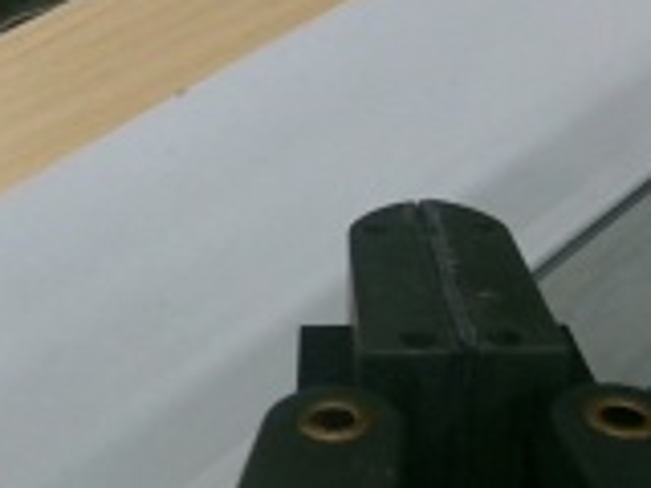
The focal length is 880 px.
Judging by depth only, is the spot at (x=478, y=315) nearer to the viewer than the spot at (x=604, y=83)?
Yes
Judging by depth only, is the spot at (x=136, y=213) nearer to the viewer than the spot at (x=632, y=420)?
No
What's the camera depth reading for the spot at (x=579, y=164)? A rough figure will do. Reply in plain English.
Measured from the camera, the spot at (x=579, y=164) is 32 cm away.
Guess how far the spot at (x=233, y=180) is from the lens. A rough figure will do. Reply in plain English.
As far as I can tell, the spot at (x=233, y=180) is 31 cm from the camera.
Q: distance between the spot at (x=67, y=241) and the spot at (x=233, y=180)? A rough figure will do. Reply in plain English.
The real-world distance between the spot at (x=67, y=241) and the spot at (x=233, y=180) is approximately 6 cm.
